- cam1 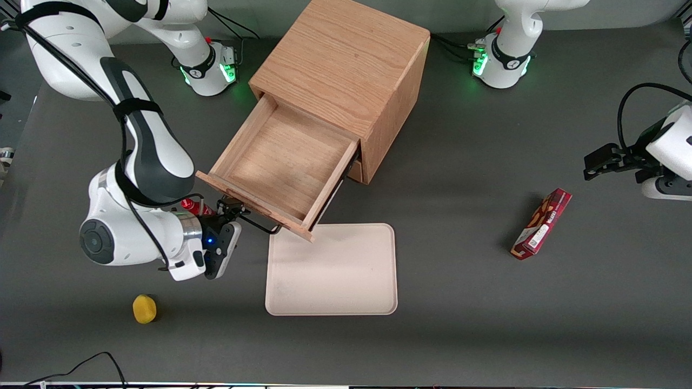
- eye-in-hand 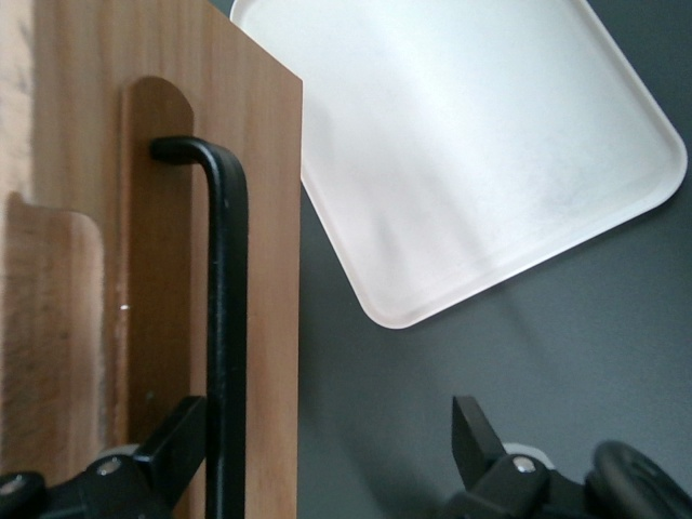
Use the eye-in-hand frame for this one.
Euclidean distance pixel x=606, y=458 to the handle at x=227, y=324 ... 11.1 centimeters
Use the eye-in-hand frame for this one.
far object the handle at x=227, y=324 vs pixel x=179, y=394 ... pixel x=179, y=394
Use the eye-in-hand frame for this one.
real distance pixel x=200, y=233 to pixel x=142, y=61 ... 6.6 centimeters
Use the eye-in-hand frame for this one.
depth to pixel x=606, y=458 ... 9.8 centimeters
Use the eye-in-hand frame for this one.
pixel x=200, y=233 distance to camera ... 17.2 centimeters
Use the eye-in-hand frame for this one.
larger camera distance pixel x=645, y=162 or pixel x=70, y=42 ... pixel x=645, y=162
